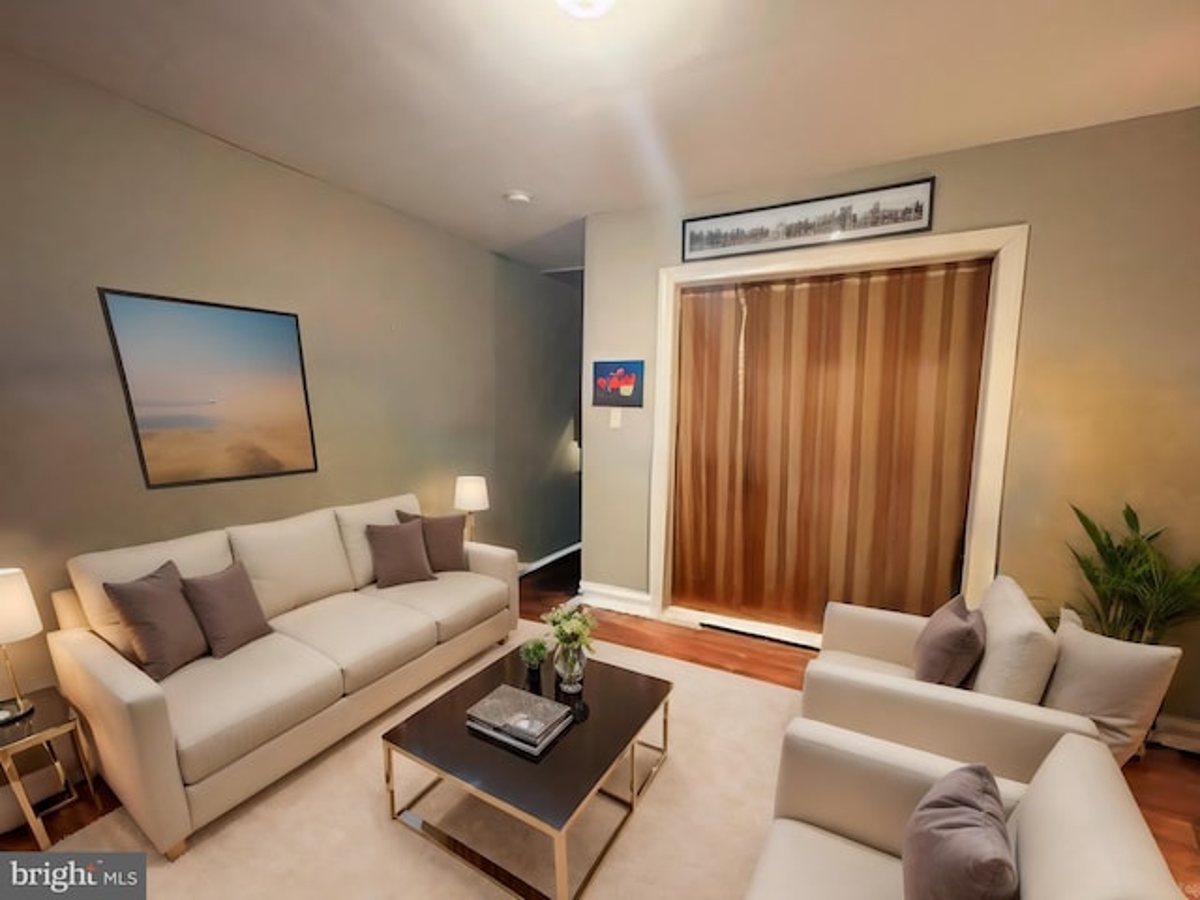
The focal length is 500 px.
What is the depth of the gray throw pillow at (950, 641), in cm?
168.8
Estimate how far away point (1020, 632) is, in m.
1.540
